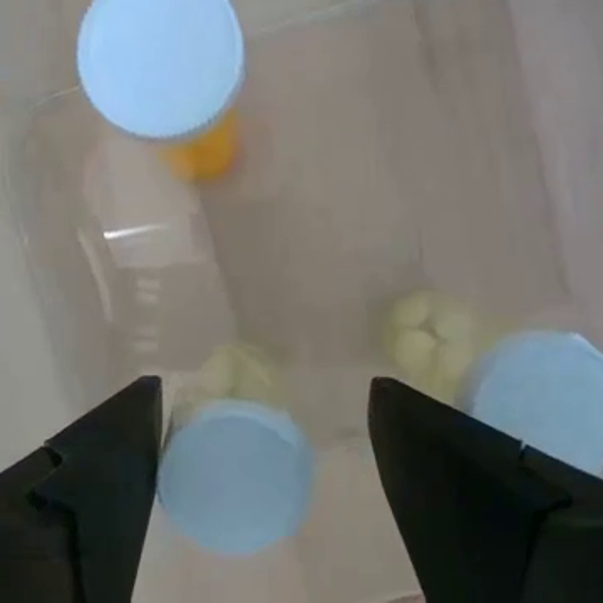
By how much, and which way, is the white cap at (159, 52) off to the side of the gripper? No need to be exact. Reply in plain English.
2 cm to the left, roughly.
